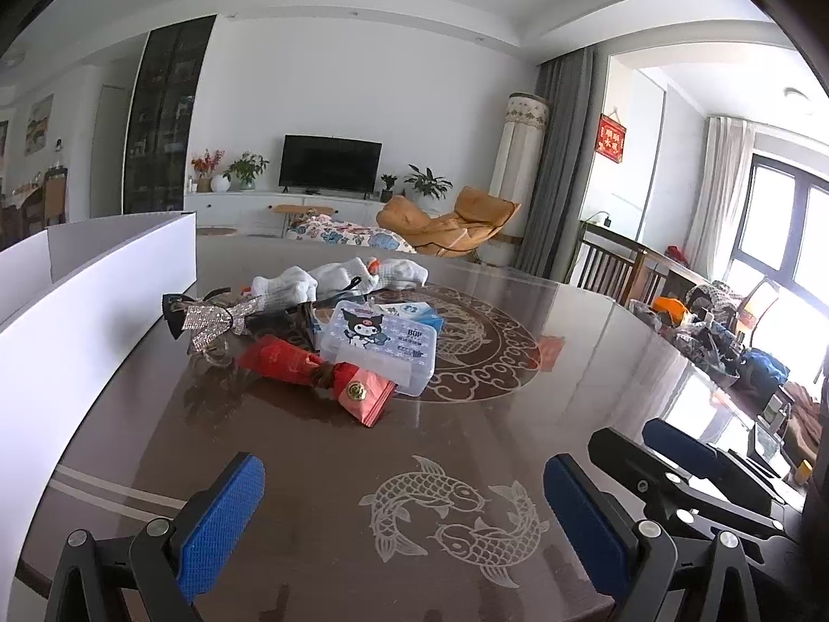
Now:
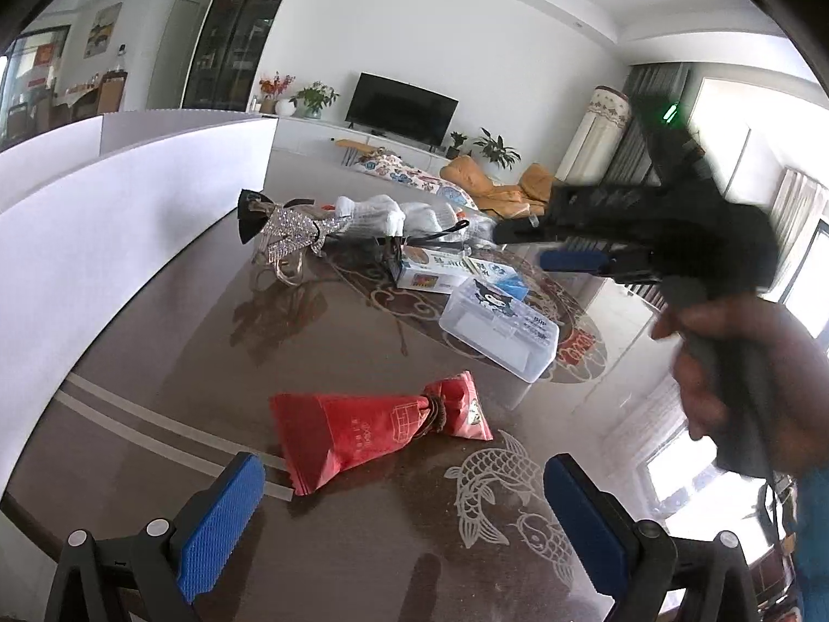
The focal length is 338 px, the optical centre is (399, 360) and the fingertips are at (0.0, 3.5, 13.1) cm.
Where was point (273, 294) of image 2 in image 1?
[214, 376]
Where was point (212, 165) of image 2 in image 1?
[146, 271]
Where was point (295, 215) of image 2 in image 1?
[209, 308]
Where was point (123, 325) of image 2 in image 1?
[97, 421]
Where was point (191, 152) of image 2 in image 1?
[128, 262]
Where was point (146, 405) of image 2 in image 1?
[128, 485]
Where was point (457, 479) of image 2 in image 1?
[371, 505]
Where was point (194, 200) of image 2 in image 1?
[135, 305]
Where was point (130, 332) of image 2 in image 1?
[102, 425]
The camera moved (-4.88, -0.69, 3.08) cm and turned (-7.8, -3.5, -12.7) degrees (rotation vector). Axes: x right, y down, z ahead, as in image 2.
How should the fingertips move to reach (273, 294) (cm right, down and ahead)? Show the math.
Match in image 1: (214, 376)
Lens distortion: too large to triangulate
Estimated depth: about 22.8 cm
Right of the camera: about -9.1 cm
Down from the camera: about -4.8 cm
Offset = (right, down, depth) - fingertips = (-9.1, -4.8, 22.8) - (0.0, 3.5, 13.1) = (-9.1, -8.3, 9.7) cm
Is that point where the fingertips would close? no
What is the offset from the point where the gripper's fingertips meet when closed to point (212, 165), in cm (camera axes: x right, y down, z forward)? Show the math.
Match in image 1: (146, 271)
Lens distortion: too large to triangulate
Estimated depth: about 21.2 cm
Right of the camera: about -15.4 cm
Down from the camera: about -16.1 cm
Offset = (right, down, depth) - fingertips = (-15.4, -16.1, 21.2) - (0.0, 3.5, 13.1) = (-15.4, -19.6, 8.1) cm
Is that point where the fingertips would close? no
